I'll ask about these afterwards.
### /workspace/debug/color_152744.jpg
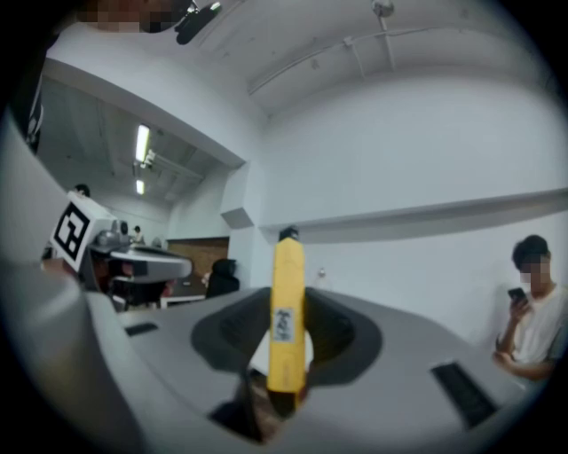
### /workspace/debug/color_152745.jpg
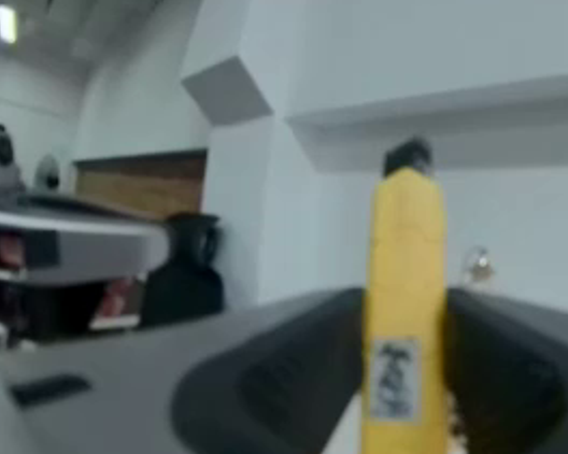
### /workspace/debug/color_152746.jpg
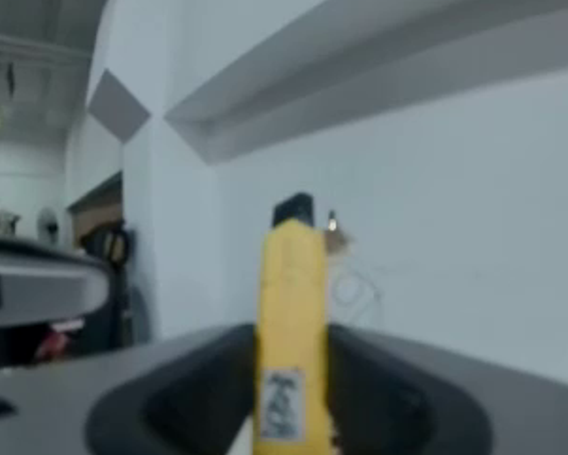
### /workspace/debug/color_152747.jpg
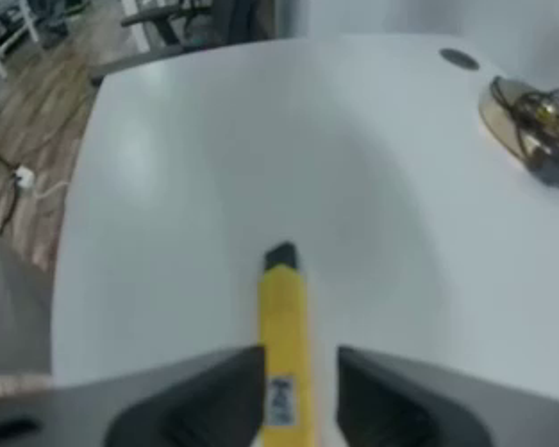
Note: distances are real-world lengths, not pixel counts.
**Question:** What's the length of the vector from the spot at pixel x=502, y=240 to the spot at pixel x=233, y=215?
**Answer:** 21.0 cm.

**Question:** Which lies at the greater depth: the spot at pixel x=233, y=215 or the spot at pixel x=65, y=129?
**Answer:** The spot at pixel x=65, y=129.

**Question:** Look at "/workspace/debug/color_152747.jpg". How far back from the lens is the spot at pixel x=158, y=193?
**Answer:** 20.4 cm.

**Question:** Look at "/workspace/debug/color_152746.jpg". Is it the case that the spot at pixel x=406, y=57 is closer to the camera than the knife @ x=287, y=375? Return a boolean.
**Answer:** False

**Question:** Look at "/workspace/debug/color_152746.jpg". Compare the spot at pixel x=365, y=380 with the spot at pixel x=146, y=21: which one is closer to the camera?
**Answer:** The spot at pixel x=365, y=380.

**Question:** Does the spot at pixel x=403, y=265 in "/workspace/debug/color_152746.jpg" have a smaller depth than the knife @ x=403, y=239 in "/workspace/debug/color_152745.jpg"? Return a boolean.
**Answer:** False

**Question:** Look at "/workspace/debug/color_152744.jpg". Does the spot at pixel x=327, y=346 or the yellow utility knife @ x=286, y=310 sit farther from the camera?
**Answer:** The yellow utility knife @ x=286, y=310.

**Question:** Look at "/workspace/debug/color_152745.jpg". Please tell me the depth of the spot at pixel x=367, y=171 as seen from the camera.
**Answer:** 89.6 cm.

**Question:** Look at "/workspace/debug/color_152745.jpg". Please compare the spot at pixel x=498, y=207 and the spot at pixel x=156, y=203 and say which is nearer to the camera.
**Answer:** The spot at pixel x=498, y=207.

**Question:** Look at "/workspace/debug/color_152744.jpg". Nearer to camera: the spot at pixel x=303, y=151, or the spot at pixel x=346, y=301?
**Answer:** The spot at pixel x=346, y=301.

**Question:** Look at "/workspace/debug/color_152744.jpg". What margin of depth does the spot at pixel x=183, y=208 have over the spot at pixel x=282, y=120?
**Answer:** 191.8 cm.

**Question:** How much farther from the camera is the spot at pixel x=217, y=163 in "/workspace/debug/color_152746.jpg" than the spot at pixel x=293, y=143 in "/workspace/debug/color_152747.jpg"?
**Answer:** 64.3 cm.

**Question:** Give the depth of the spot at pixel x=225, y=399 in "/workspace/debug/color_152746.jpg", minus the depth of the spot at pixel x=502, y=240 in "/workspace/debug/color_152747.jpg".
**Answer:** -7.6 cm.

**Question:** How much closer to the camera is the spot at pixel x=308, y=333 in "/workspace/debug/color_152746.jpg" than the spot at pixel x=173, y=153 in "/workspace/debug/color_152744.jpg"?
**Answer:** 229.0 cm.

